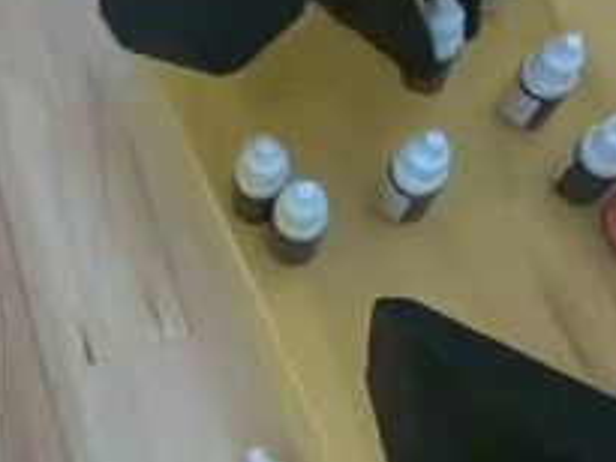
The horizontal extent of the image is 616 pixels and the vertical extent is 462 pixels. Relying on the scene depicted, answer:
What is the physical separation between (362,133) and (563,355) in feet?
0.34

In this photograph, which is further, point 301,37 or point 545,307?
point 301,37

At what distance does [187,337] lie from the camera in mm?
344

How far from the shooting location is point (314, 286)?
14.08 inches

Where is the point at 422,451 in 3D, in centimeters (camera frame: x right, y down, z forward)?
(1.0, 2.1, 9.9)

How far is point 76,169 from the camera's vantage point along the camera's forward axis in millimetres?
362

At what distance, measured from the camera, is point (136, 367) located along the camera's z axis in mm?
338

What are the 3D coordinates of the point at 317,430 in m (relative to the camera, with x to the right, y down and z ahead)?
(0.001, 0.066, 0.339)

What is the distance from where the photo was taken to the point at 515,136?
0.39 meters

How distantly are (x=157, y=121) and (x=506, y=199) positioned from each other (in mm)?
131

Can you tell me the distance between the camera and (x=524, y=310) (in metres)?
0.36

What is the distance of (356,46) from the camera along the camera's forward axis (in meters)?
0.40

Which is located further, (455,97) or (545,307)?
(455,97)

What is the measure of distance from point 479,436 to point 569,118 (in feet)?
1.06

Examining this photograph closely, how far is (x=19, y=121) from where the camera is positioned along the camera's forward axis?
0.37 m

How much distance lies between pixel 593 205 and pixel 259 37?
0.17 metres

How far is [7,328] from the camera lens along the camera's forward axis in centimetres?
33.6

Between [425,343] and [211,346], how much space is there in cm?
25.3

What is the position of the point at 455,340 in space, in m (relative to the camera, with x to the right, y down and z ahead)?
(0.013, 0.010, 0.098)

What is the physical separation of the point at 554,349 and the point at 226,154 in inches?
5.19
